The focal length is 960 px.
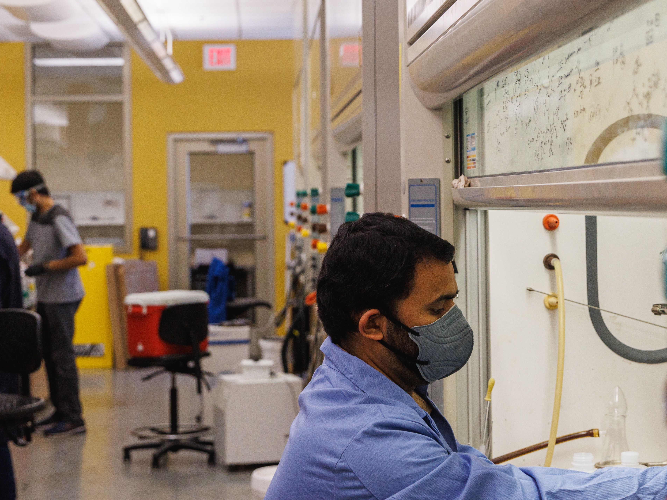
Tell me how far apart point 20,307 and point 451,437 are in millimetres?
3611

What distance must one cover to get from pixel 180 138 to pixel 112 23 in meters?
2.23

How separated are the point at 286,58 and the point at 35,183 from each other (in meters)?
4.54

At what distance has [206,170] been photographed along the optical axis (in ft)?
33.5

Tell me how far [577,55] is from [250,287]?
920cm

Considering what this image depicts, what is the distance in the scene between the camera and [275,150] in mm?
10160

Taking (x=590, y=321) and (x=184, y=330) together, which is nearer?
(x=590, y=321)

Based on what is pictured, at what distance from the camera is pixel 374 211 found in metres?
2.63

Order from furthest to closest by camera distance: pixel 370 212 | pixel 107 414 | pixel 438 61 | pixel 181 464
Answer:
pixel 107 414
pixel 181 464
pixel 370 212
pixel 438 61

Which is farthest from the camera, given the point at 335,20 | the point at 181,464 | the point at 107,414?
the point at 107,414

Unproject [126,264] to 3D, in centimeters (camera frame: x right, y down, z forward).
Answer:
(-206, 15, 944)

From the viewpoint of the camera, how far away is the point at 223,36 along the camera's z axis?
10052 mm

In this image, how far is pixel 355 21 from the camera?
3.10 m

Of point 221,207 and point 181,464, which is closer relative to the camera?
point 181,464

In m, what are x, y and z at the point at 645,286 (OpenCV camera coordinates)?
(0.59, 0.07, 1.86)

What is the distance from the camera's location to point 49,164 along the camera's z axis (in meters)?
9.98

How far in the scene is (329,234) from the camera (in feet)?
13.5

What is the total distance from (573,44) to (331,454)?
0.63 m

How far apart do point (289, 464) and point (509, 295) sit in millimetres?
669

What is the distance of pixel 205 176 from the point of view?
402 inches

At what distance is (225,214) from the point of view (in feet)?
33.6

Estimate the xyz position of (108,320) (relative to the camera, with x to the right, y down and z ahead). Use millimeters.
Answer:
(-2222, 691, 9400)

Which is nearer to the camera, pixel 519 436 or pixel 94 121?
pixel 519 436
